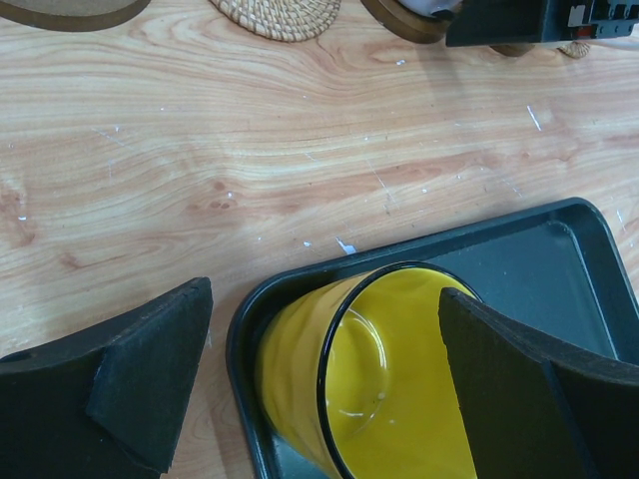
Can you tell if point (202, 83) is closer to the camera than point (409, 287)? Return a boolean.

False

I wonder if point (597, 284) is further away from the camera than point (153, 236). Return a boolean.

True

Looking at this photo, would you say point (318, 216) is nearer to the camera than point (533, 349)? Return a boolean.

False

